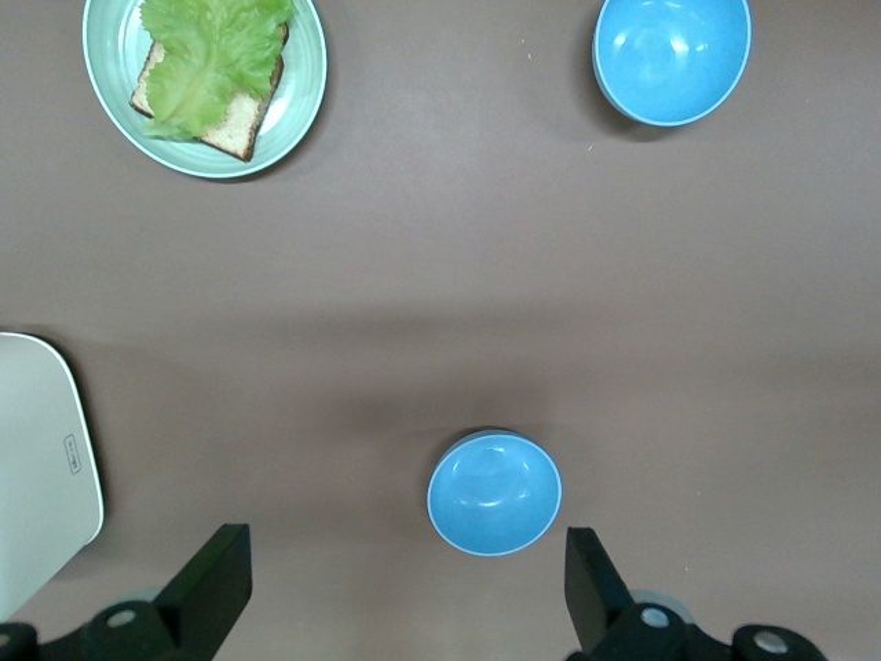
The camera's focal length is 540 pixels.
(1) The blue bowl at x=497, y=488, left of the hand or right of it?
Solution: Right.
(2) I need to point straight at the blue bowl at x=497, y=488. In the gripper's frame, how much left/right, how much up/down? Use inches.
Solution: Right by 2.6 inches, then down by 5.3 inches.
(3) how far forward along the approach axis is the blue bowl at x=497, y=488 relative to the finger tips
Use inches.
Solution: ~15.6 inches.
